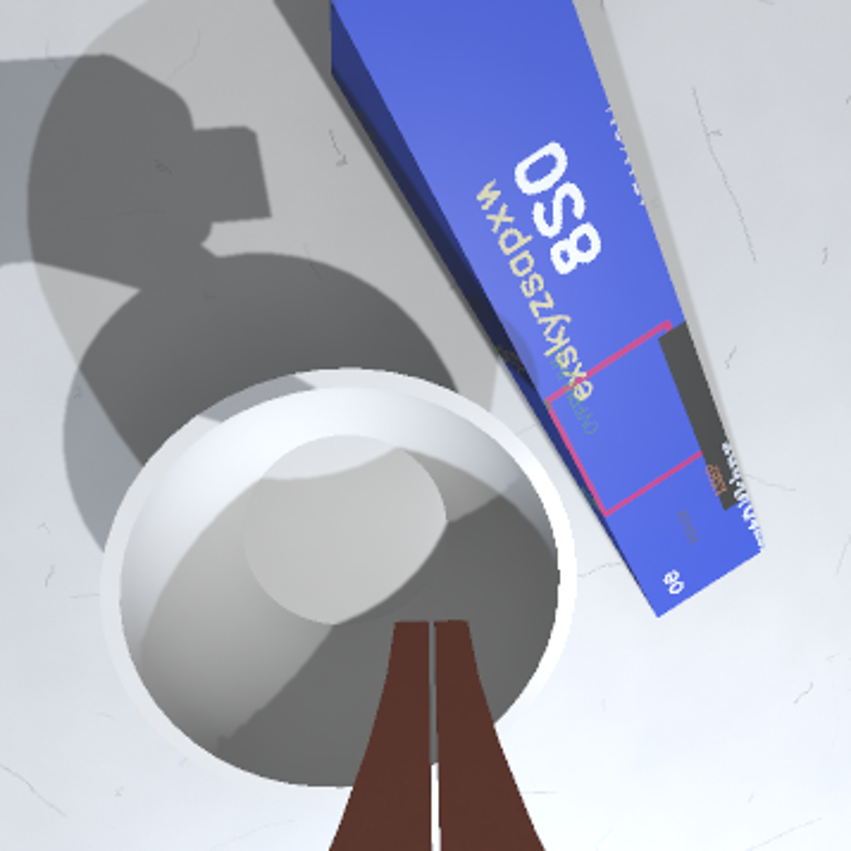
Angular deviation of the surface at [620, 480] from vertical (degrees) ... 76
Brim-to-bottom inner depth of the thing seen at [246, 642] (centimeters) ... 4.5
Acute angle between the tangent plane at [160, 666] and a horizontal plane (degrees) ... 78
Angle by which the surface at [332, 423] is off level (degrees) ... 49
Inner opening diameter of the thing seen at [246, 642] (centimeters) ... 10.8
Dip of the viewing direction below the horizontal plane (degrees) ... 75
